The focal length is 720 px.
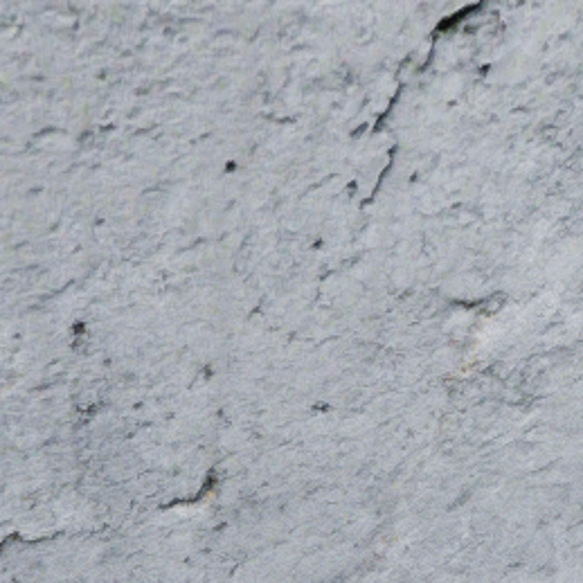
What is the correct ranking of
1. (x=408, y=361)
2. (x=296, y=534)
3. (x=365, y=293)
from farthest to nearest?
(x=296, y=534)
(x=408, y=361)
(x=365, y=293)

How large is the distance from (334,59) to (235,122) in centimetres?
25

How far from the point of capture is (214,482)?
6.99ft

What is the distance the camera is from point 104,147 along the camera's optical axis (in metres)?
1.58

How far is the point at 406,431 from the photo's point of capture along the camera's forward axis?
2.38m

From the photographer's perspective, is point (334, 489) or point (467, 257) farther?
point (334, 489)

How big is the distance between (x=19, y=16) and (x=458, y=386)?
165cm

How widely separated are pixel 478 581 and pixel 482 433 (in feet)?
2.84

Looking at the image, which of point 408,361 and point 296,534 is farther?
point 296,534

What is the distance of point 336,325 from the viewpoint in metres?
2.06

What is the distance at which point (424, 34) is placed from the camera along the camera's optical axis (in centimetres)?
180

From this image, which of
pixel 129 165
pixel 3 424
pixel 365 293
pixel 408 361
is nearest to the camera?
pixel 129 165

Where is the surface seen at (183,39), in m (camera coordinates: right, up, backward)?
(-0.23, 0.50, -1.56)

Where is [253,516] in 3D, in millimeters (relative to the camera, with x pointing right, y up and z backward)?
(-127, -740, -2268)

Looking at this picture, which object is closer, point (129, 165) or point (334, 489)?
point (129, 165)

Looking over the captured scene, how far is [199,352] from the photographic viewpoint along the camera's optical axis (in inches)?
74.9

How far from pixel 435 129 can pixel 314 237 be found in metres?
0.38

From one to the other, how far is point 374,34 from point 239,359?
83 centimetres

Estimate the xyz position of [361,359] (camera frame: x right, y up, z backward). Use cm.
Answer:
(19, -21, -216)

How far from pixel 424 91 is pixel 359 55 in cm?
20

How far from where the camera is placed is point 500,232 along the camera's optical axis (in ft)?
7.11

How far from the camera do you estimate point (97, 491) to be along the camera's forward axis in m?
1.96

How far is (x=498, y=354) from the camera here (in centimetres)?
239
